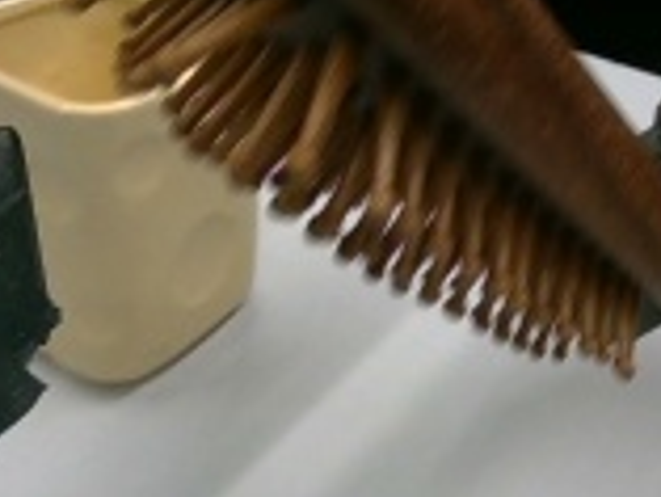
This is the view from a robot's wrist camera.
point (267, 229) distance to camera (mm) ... 401
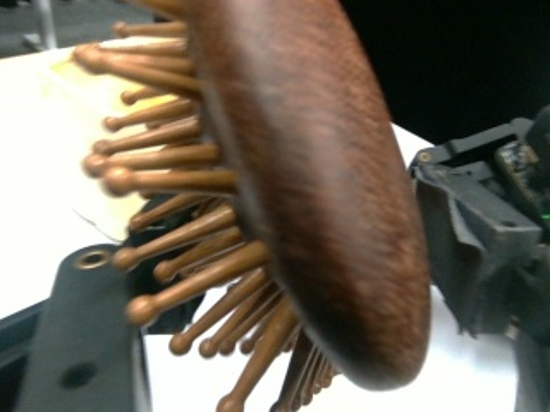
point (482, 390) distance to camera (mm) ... 254
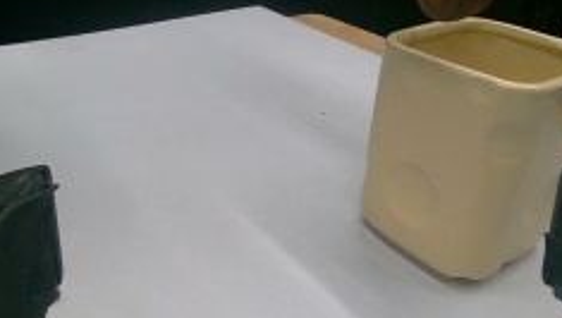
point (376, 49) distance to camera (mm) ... 610
